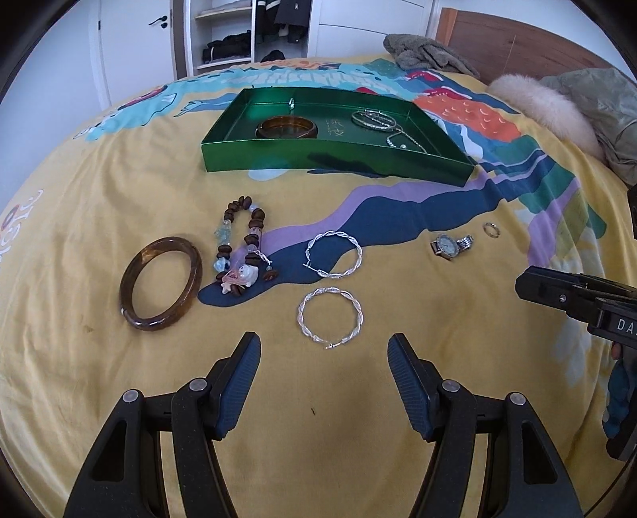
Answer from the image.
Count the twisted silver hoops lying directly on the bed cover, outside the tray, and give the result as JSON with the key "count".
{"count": 2}

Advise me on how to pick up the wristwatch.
Grip it gently by its metal band and avoid pressing on the glass face.

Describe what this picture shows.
Black gripper jaws reach over a bed with a colourful yellow cover, where bangles, a beaded bracelet, a watch and other jewellery lie near a green tray.

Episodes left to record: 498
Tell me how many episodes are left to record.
498 episodes

Give the depth of the green tray at (334, 161) relative to the camera.
about 22.8 cm

